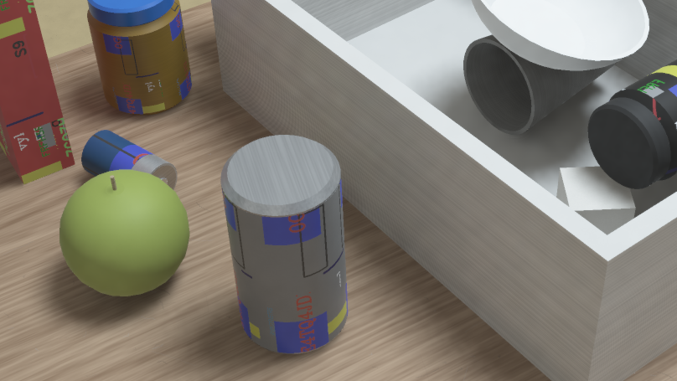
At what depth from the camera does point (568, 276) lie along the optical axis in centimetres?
61.0

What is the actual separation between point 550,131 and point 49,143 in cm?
35.4

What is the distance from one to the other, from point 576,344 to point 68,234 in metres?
0.30

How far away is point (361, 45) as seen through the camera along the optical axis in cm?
91.8

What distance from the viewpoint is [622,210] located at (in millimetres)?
714

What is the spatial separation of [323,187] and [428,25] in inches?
13.76

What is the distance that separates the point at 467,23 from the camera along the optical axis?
0.94m

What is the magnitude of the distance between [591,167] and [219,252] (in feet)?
0.81

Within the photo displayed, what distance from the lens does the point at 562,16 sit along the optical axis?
812 mm

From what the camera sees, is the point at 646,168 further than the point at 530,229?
Yes

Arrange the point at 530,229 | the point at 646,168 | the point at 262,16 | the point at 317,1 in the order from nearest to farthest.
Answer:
1. the point at 530,229
2. the point at 646,168
3. the point at 262,16
4. the point at 317,1

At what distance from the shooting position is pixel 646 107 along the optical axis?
27.39 inches

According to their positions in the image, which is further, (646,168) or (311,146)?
(646,168)

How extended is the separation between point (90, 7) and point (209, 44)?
136 mm

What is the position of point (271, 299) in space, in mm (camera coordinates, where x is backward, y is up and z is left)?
(-658, -62, 38)

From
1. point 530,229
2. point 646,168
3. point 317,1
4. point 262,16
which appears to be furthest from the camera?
point 317,1

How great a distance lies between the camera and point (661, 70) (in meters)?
0.72

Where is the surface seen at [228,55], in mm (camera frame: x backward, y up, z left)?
(-850, 99, 81)

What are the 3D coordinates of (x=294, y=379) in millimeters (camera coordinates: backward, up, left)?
(-680, -111, 26)

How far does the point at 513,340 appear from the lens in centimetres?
68.8

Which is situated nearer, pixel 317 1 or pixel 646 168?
pixel 646 168

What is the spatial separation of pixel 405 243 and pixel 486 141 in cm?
12.1

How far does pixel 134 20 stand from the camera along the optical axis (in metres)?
0.81
